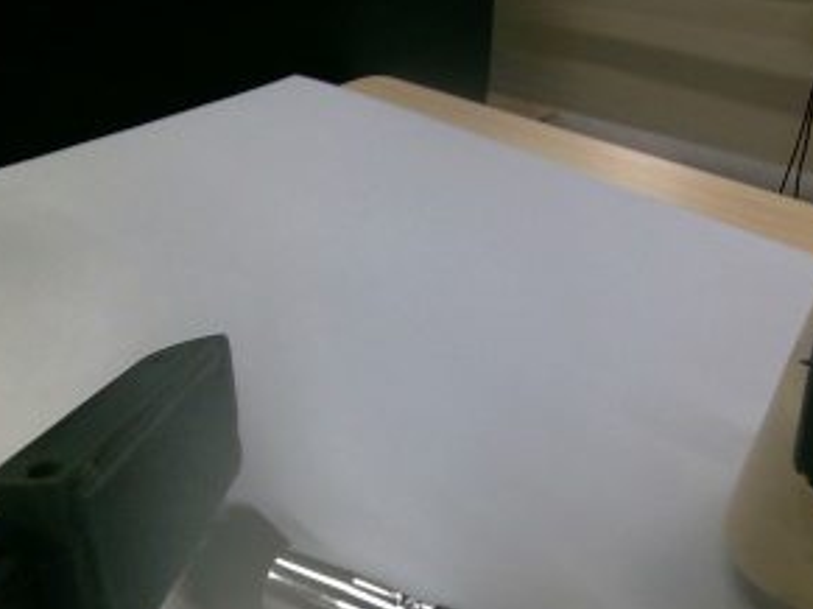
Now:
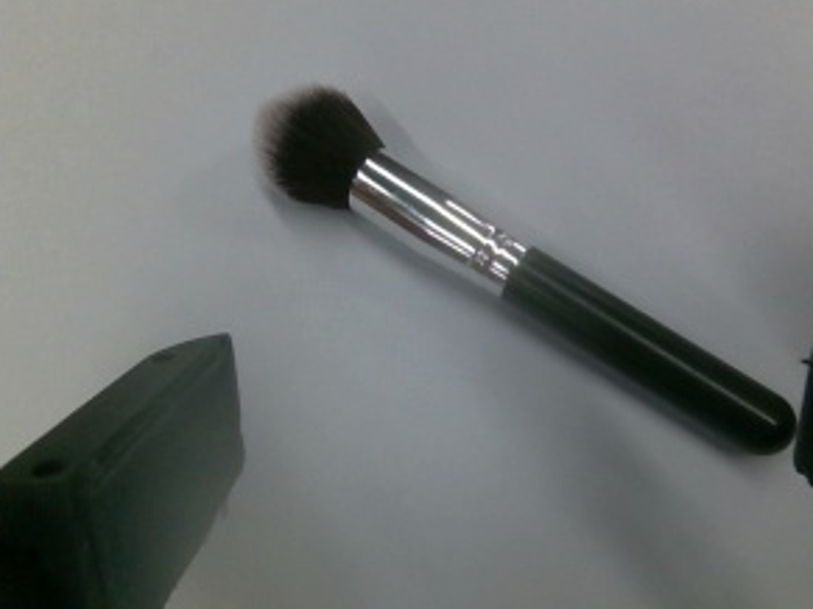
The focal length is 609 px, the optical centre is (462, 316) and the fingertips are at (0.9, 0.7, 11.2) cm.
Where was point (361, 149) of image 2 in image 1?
[271, 550]
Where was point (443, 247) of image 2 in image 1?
out of view
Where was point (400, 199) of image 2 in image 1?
[311, 588]
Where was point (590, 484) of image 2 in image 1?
out of view
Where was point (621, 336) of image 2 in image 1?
out of view
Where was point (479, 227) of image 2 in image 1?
[387, 598]
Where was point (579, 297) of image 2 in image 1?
out of view
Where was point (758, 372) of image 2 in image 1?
out of view
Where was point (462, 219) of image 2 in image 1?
[370, 593]
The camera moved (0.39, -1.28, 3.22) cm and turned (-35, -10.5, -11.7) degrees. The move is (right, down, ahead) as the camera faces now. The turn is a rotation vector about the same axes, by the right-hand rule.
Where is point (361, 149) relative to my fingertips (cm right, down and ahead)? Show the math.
Same point in image 1: (271, 550)
Lens distortion: small
With the camera's turn undone = (271, 550) rotated by (35, 10.5, 11.7) degrees = (391, 134)
Disparity in x = 391 - 361 = 30 px
Pixels from centre = 391 - 462 = -71 px
Depth = (focal length × move right - pixels from centre × move ahead) / disparity = (609 × 0.39 - (-71) × 3.22) / 30 = (237.51 - (-228.62)) / 30 = 466.13 / 30 = 15.5 cm
Right of the camera = (x - centre x) × depth / focal length = (361 - 462) × 15.5 / 609 = -2.6 cm
Down from the camera = (y - centre y) × depth / focal length = (149 - 316) × 15.5 / 609 = -4.3 cm
Offset = (right, down, depth) - fingertips = (-2.6, -4.3, 15.5) - (0.9, 0.7, 11.2) = (-3.5, -5.0, 4.3) cm
Would closing now pinch that exact spot? no
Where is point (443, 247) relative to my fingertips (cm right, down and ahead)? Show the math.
Same point in image 1: out of view, so can't triangulate
Depth ≈ 16.3 cm
Right of the camera = (x - centre x) × depth / focal length = (443 - 462) × 16.3 / 609 = -0.5 cm
Down from the camera = (y - centre y) × depth / focal length = (247 - 316) × 16.3 / 609 = -1.8 cm
Offset = (right, down, depth) - fingertips = (-0.5, -1.8, 16.3) - (0.9, 0.7, 11.2) = (-1.4, -2.5, 5.1) cm
Would closing now pinch that exact spot? no
